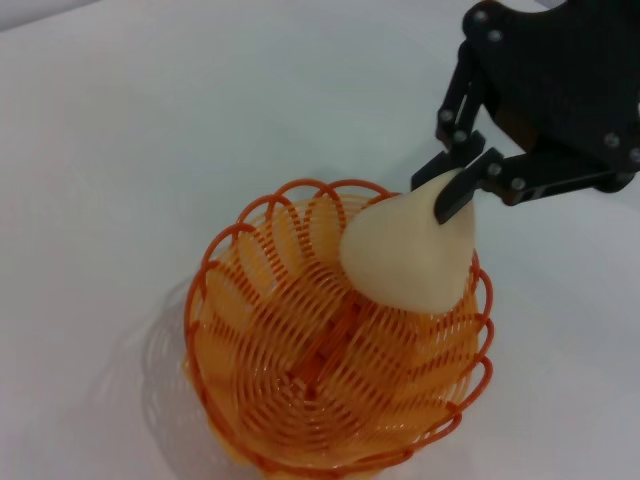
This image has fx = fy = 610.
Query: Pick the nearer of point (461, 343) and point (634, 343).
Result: Point (461, 343)
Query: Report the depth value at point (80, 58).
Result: 0.422 meters
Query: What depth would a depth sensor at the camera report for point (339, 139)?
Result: 0.446 meters
